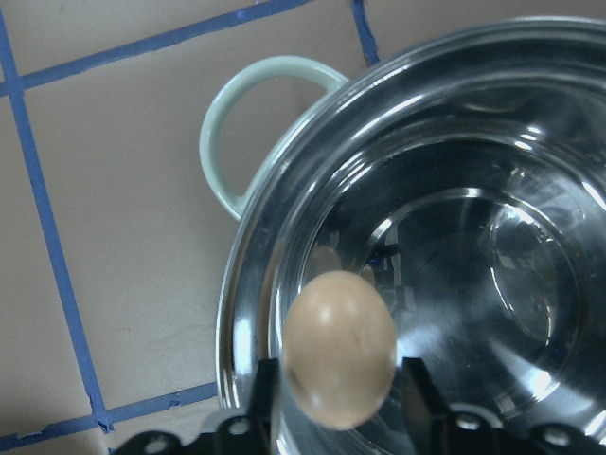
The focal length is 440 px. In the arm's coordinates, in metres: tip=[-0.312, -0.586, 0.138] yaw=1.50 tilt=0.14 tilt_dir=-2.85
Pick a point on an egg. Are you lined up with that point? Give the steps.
Egg: at (337, 362)
Going straight down, the gripper lands at: (339, 386)
Error right in the picture: about -0.001 m
Error up in the picture: about 0.013 m
Picture right, in the arm's axes = (cos(yaw), sin(yaw)) = (cos(1.50), sin(1.50)) = (0.071, 0.997)
Picture up, in the arm's axes = (-sin(yaw), cos(yaw)) = (-0.997, 0.071)
Move = error right * picture right + error up * picture up = -0.001 * (0.071, 0.997) + 0.013 * (-0.997, 0.071) = (-0.013, 0.000) m
Target = tip + move = (-0.312, -0.586) + (-0.013, 0.000) = (-0.325, -0.586) m
Distance to move = sqrt((-0.013)^2 + 0.000^2) = 0.013 m
Lined up (within 0.02 m)? 0.013 < 0.02, so yes
